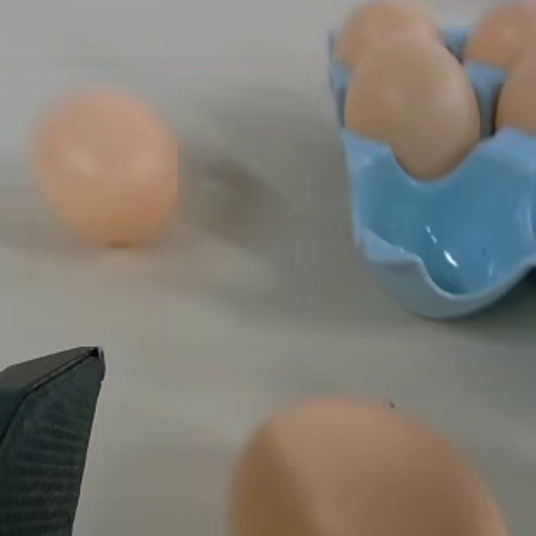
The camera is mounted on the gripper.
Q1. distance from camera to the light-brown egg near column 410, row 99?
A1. 18.8 centimetres or so.

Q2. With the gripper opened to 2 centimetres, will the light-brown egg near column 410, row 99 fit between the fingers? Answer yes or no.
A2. no

